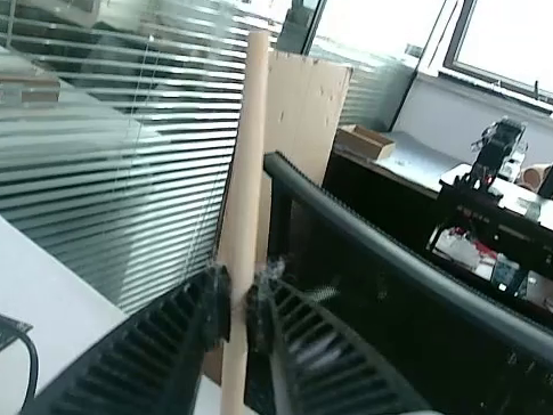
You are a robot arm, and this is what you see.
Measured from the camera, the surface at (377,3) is 1.61 m away.
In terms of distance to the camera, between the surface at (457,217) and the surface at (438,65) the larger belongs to the surface at (438,65).
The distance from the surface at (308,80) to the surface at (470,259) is 0.62 m.
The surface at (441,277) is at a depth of 0.40 m.
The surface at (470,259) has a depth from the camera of 1.35 m.
